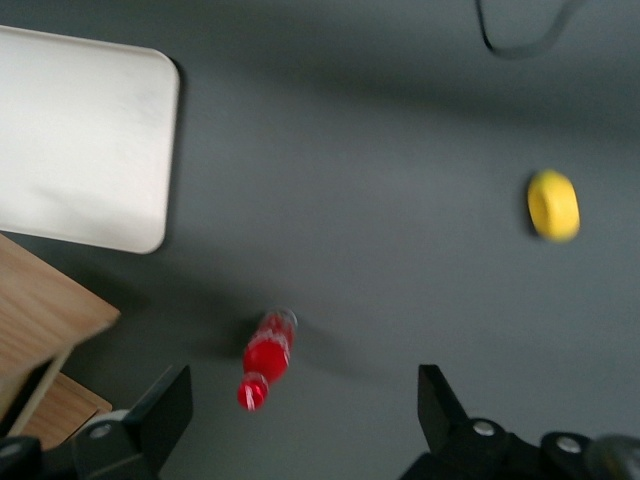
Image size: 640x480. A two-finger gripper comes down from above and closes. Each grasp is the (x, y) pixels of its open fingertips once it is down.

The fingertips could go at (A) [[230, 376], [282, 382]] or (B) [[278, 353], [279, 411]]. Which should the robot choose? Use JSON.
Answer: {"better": "A", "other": "slips"}

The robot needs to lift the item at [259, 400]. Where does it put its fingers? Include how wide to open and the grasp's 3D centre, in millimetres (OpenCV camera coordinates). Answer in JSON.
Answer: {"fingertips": [[234, 373], [278, 389]], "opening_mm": 49, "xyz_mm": [-70, 147, 400]}

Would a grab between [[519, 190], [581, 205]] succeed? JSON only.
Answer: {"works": true}

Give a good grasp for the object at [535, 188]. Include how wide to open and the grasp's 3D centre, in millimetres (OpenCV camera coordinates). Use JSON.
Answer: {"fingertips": [[520, 207], [579, 203]], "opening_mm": 76, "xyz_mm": [295, -46, 500]}

